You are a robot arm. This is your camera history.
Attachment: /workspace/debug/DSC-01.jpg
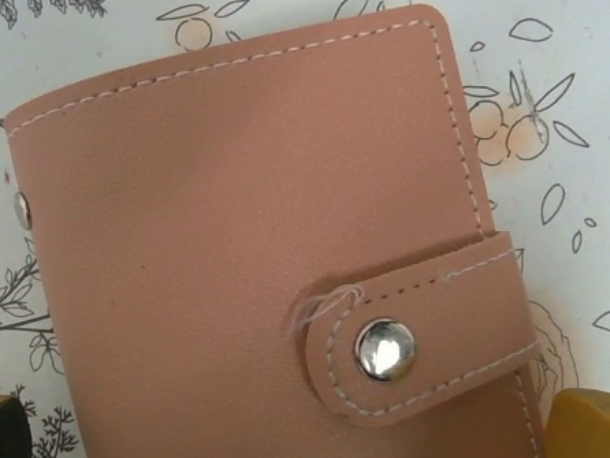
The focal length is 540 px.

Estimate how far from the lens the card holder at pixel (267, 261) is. 8.0 cm
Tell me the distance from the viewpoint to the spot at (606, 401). 8.6 cm
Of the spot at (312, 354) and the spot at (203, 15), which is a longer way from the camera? the spot at (203, 15)
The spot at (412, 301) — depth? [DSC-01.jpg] 8.0 cm
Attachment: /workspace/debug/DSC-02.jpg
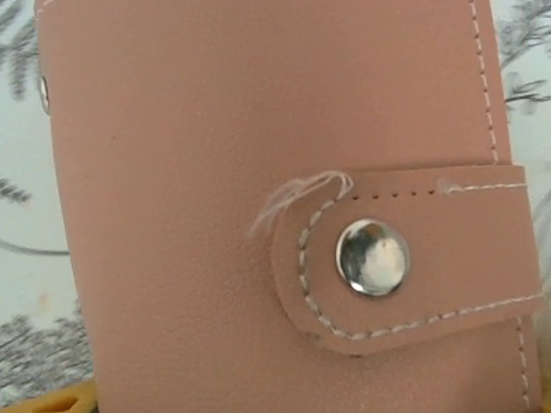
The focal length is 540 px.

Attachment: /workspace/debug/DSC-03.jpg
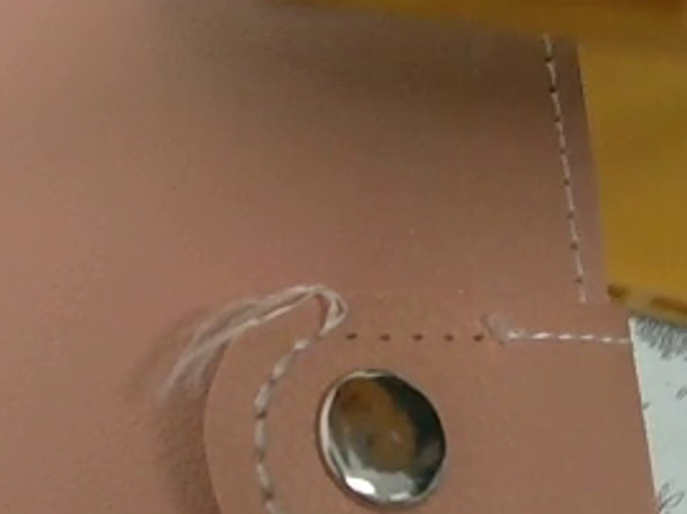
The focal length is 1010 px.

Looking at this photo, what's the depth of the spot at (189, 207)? 7.4 cm
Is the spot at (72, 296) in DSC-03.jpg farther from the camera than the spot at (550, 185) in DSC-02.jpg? nope
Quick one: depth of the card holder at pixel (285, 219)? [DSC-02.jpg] 6.4 cm
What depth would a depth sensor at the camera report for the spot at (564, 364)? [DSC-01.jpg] 11.2 cm
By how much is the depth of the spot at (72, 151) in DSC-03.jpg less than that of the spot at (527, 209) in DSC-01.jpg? 3.9 cm
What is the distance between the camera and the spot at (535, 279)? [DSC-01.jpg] 11.2 cm
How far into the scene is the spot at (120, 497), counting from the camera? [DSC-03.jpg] 6.9 cm
